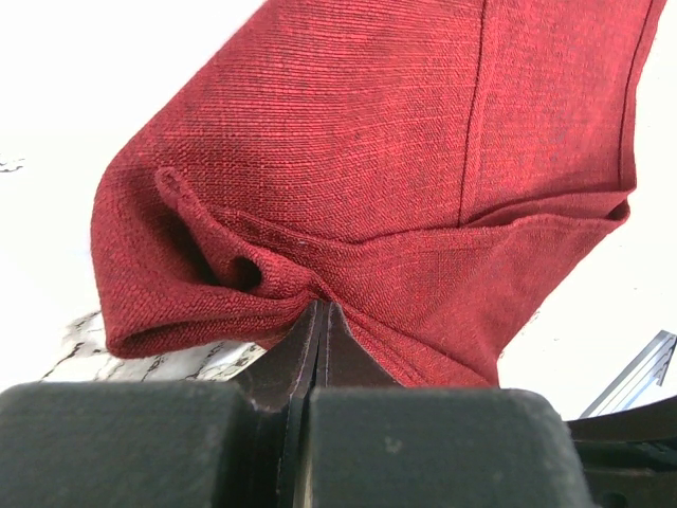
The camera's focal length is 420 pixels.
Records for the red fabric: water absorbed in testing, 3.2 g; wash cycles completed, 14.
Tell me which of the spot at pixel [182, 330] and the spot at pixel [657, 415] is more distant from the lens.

The spot at pixel [657, 415].

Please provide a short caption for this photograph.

Gripper holding a folded red cloth

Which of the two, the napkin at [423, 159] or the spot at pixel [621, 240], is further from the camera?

The spot at pixel [621, 240].

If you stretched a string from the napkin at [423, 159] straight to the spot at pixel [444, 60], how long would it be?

3.5 centimeters.

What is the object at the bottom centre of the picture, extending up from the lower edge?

A dark robotic gripper

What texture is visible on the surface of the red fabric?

The red fabric has a visible woven texture of fine crossing threads.

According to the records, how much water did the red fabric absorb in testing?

3.2 g

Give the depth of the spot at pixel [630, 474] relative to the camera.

16.0 centimeters.

